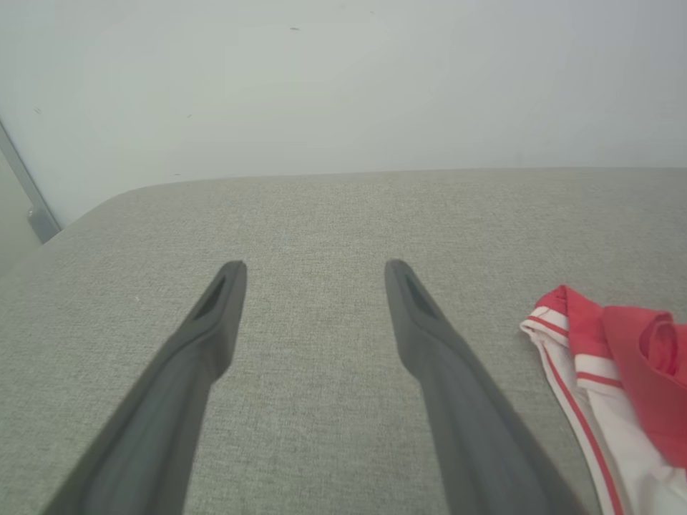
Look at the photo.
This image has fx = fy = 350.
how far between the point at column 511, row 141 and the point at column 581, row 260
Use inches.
15.7in.

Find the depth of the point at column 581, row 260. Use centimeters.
26.6cm.

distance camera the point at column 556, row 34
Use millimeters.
496mm.

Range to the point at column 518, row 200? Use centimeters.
34.7cm.

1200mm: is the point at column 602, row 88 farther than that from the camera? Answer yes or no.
No.

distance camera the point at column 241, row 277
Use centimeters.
9.9cm.

